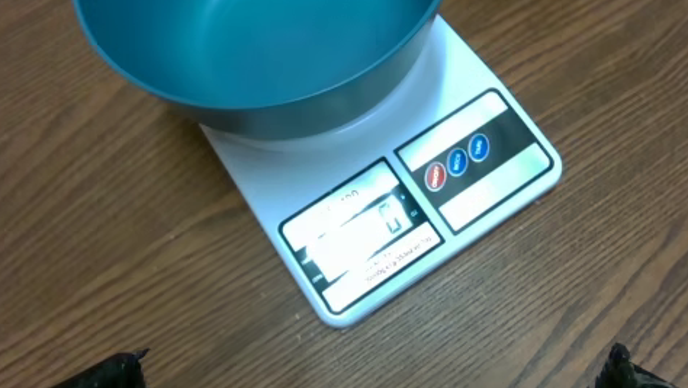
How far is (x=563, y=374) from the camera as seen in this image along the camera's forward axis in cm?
22.0

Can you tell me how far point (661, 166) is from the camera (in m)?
0.251

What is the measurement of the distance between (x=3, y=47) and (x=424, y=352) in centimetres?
35.0

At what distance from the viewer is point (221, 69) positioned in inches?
10.52

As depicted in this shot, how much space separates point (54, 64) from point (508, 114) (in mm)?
300

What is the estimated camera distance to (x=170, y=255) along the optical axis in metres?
0.272

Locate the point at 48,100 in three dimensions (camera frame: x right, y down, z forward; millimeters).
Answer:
(-193, -61, 325)

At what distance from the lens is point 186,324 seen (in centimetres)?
25.6

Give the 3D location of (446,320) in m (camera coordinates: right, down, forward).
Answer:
(0.053, 0.065, 0.238)

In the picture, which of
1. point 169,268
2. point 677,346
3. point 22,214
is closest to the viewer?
point 677,346

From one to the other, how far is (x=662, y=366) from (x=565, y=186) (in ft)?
0.336

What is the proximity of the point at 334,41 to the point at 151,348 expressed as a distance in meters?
0.193

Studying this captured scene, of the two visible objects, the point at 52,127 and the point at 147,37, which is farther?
the point at 52,127

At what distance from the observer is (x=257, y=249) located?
26.6 cm

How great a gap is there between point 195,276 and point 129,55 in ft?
0.385

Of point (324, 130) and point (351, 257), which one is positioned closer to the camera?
point (324, 130)

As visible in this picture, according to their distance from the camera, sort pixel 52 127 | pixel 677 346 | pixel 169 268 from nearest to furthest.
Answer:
pixel 677 346 < pixel 169 268 < pixel 52 127

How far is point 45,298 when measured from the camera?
0.273 metres

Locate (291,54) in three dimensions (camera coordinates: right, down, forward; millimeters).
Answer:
(-29, -77, 267)

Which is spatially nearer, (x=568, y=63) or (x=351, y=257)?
(x=351, y=257)

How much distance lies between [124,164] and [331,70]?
0.142 m

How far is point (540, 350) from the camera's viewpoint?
0.226 metres

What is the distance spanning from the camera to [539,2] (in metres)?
0.301
